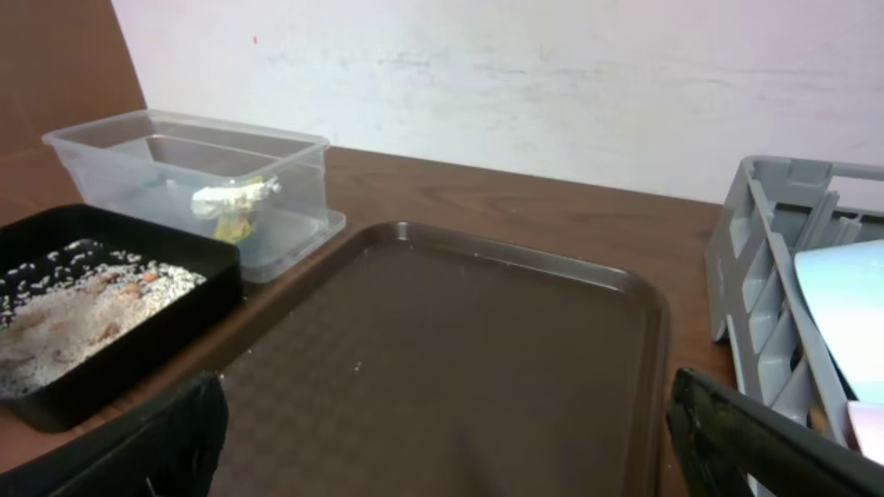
**do i go right to grab the black tray at (57, 406)? True or false?**
False.

**how far ahead along the gripper direction is the black tray at (57, 406)**
Around 13.6 cm to go.

